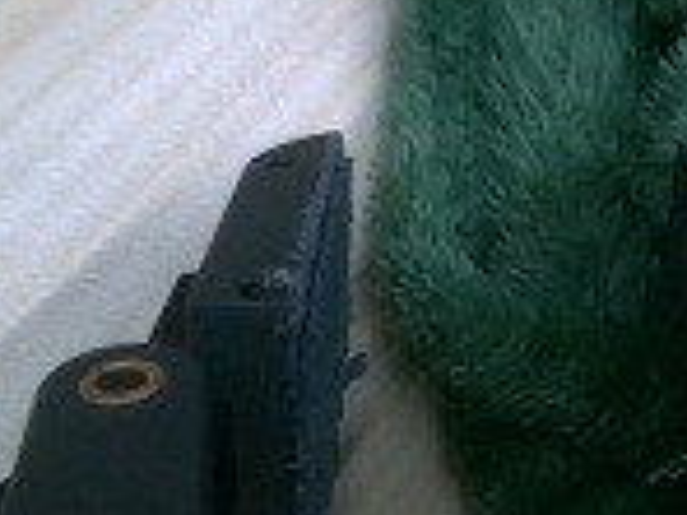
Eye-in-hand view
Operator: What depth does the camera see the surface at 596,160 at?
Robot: It's roughly 11.4 centimetres from the lens.
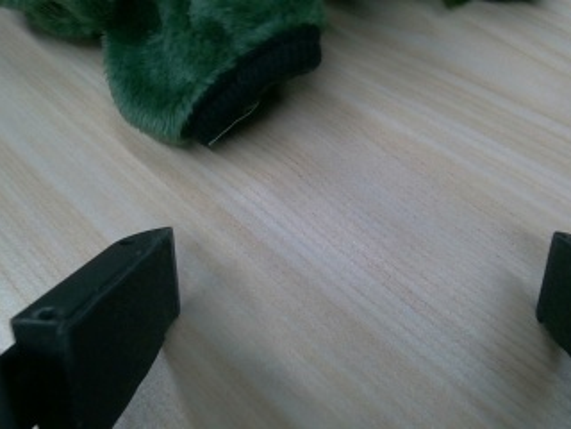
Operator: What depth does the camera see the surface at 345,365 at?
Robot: It's roughly 9.2 centimetres from the lens.
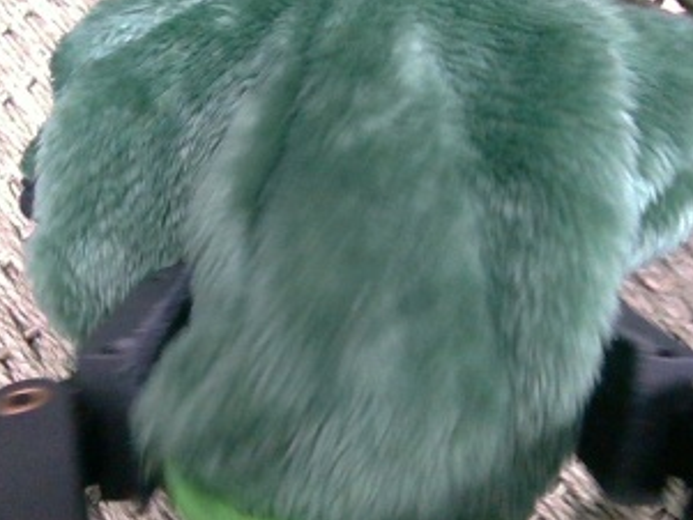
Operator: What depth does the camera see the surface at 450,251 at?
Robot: It's roughly 7.4 centimetres from the lens.
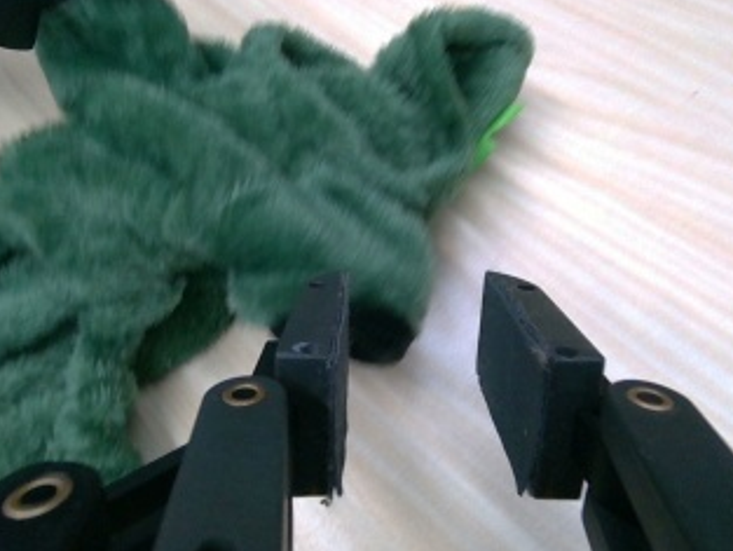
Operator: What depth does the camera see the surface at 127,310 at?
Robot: It's roughly 14.8 centimetres from the lens.
